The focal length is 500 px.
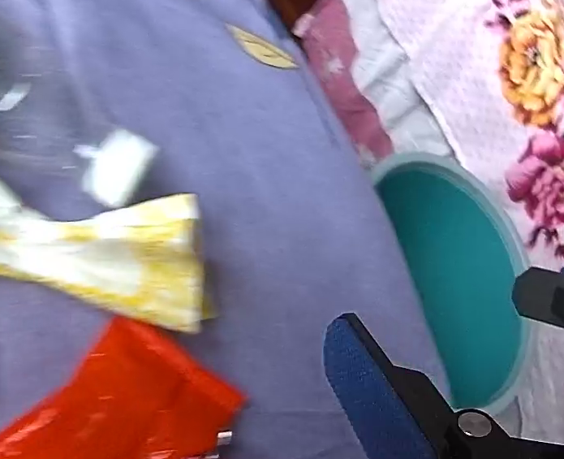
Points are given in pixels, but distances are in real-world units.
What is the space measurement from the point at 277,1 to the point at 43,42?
0.739m

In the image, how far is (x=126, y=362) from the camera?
188 millimetres

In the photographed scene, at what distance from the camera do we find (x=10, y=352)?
178mm

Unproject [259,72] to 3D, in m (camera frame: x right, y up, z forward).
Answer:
(-0.012, 0.098, 0.305)

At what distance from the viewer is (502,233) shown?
18.58 inches

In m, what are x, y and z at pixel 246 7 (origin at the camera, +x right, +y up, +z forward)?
(-0.019, 0.156, 0.329)

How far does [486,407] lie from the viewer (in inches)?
14.46

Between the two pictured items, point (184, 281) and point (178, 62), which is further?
point (178, 62)

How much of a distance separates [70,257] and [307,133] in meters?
0.173

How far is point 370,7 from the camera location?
634 millimetres

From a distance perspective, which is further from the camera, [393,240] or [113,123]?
[393,240]

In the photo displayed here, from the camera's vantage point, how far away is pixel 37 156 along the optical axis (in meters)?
0.217

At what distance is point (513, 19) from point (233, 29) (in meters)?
0.359

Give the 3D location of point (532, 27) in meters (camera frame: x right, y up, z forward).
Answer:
(0.295, 0.207, 0.476)

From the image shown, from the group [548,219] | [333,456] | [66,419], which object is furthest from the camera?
[548,219]

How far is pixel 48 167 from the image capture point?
0.713 ft

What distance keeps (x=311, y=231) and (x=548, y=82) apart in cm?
36.9

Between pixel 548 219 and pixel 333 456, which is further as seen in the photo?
pixel 548 219

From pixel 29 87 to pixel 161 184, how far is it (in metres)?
0.087

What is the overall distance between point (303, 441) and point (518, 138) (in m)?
0.428

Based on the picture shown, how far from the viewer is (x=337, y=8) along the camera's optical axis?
0.698 meters

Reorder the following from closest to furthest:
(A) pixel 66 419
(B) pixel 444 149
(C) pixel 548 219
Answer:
1. (A) pixel 66 419
2. (C) pixel 548 219
3. (B) pixel 444 149

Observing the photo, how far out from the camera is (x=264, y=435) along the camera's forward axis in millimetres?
216
